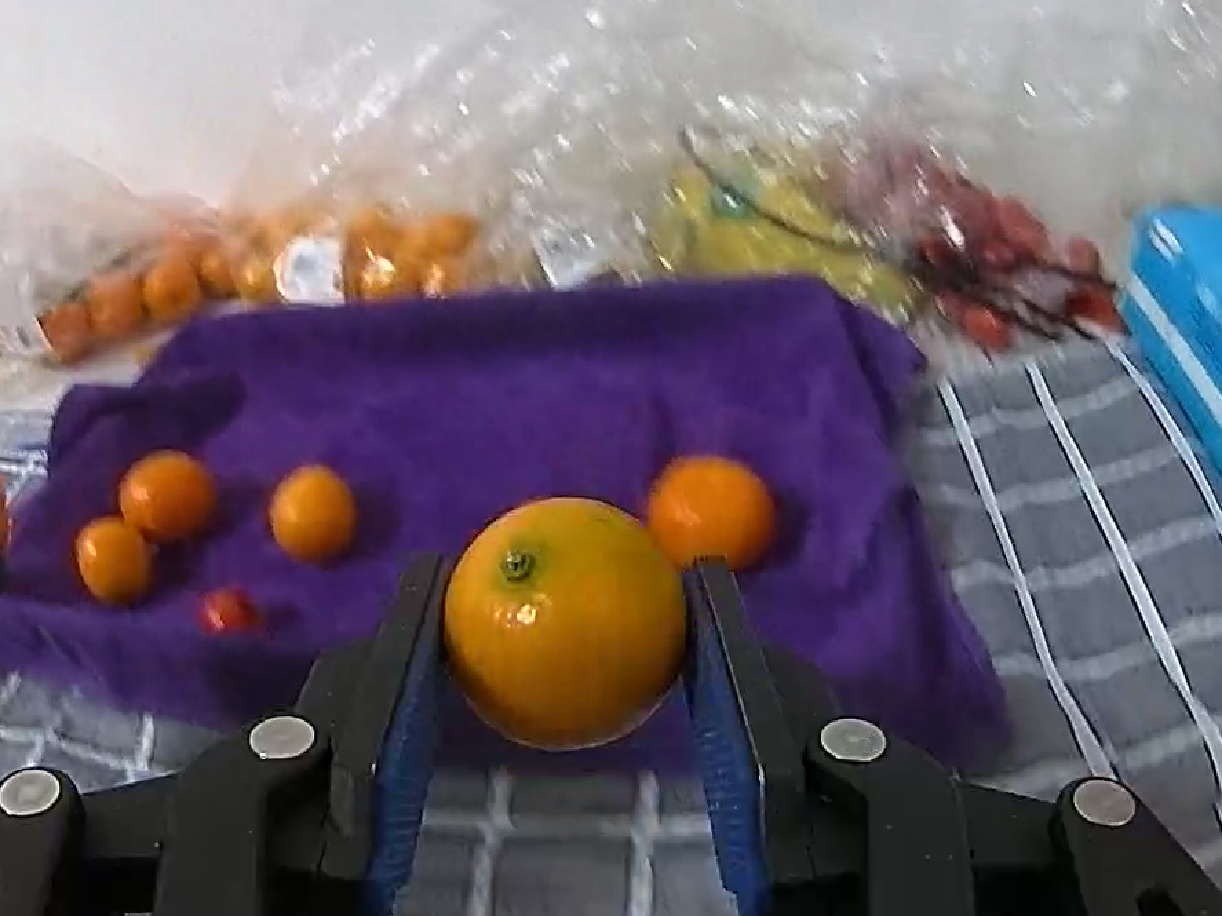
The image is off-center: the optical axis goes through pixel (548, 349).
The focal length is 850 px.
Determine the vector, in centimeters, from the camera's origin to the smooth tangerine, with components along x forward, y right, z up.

9.5, 0.0, -3.0

